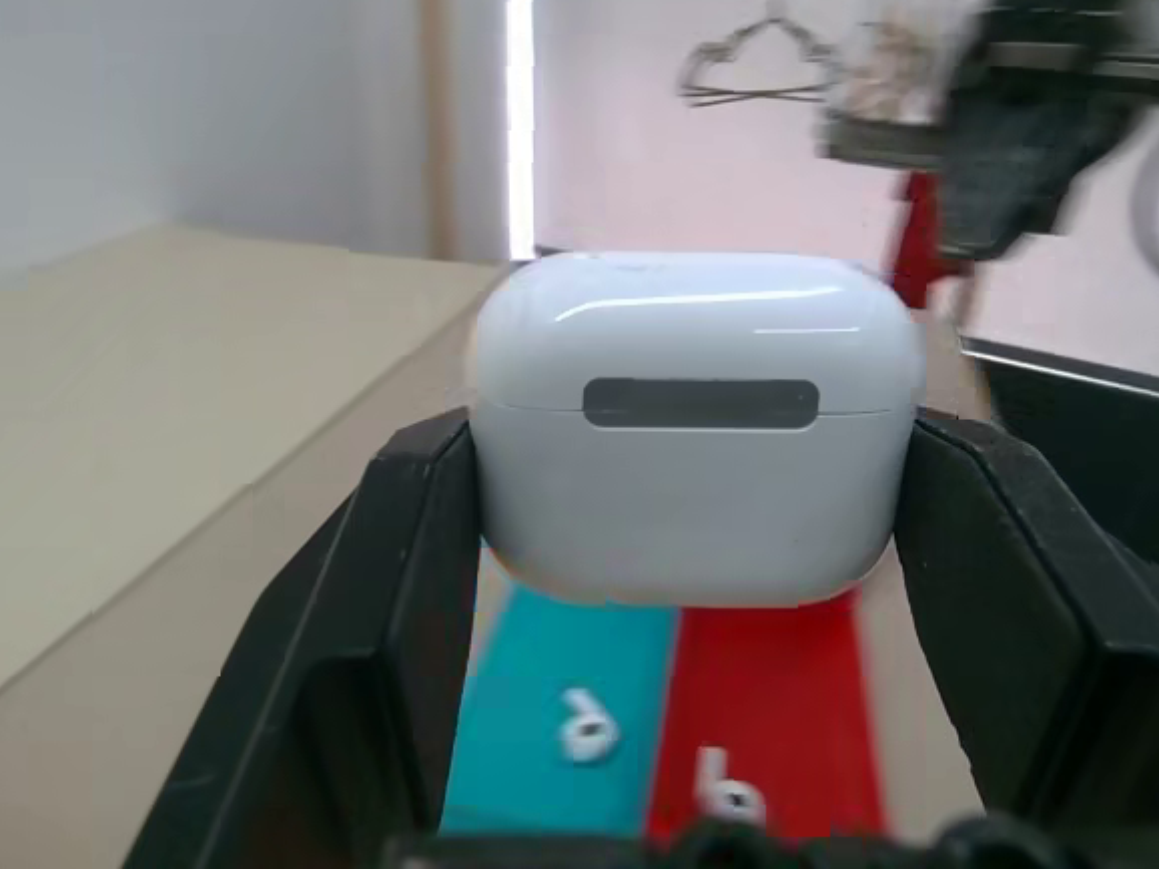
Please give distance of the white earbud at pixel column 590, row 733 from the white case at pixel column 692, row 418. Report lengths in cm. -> 22.3 cm
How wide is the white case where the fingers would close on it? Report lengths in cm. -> 4.8 cm
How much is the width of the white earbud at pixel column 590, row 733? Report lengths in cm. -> 1.9 cm
